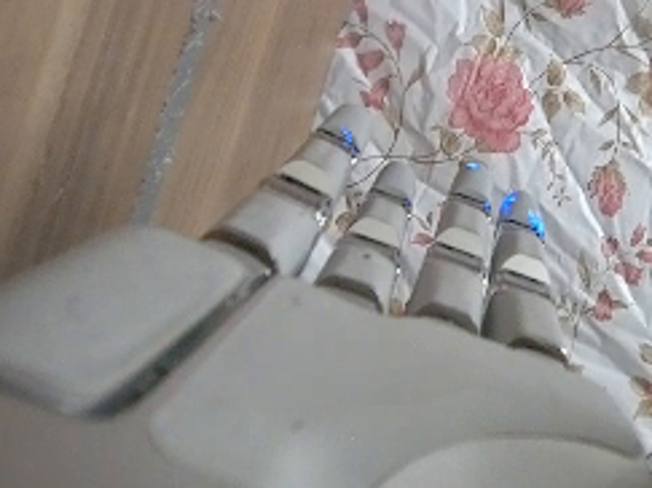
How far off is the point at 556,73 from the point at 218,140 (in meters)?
0.312

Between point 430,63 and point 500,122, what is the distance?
0.078 m

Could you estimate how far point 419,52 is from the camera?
51.2cm

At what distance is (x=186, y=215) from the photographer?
335mm

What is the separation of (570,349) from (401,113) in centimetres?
24.7

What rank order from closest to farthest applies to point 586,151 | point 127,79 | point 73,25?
point 73,25, point 127,79, point 586,151

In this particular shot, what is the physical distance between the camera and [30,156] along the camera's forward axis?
0.209m

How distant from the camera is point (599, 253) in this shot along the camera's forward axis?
1.625 ft

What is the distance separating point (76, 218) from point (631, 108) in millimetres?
442

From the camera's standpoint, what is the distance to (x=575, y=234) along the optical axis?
49.8 cm

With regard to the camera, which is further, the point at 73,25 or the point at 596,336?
the point at 596,336

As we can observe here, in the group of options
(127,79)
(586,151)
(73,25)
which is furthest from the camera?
(586,151)

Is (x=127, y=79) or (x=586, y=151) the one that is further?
(x=586, y=151)

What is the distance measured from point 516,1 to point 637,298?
27.2 cm

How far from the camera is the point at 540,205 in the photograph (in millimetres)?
502

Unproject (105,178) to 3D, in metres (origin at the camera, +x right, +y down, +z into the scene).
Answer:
(-0.077, -0.024, 0.253)

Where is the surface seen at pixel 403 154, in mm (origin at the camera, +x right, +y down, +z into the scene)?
(69, -73, 526)

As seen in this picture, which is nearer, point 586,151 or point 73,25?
point 73,25

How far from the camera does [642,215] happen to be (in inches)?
19.11

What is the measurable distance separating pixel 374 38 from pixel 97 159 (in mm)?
329

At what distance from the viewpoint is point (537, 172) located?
501 millimetres

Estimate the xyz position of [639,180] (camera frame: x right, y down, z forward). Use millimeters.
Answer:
(278, -50, 485)

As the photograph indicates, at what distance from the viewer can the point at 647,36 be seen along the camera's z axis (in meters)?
0.468
